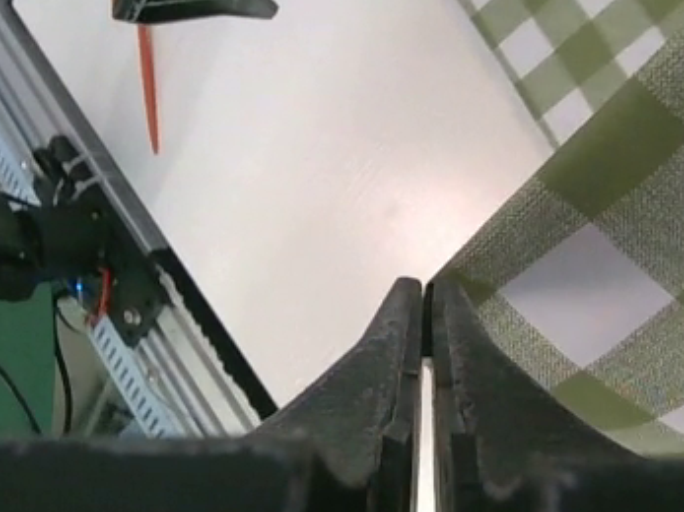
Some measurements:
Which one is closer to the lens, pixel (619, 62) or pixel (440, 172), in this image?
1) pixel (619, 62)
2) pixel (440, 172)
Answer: 1) pixel (619, 62)
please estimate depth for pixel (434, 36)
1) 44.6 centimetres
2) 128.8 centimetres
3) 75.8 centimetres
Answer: 1) 44.6 centimetres
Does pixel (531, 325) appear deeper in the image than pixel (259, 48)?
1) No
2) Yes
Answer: 1) No
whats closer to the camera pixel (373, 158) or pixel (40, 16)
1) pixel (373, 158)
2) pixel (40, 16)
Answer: 1) pixel (373, 158)
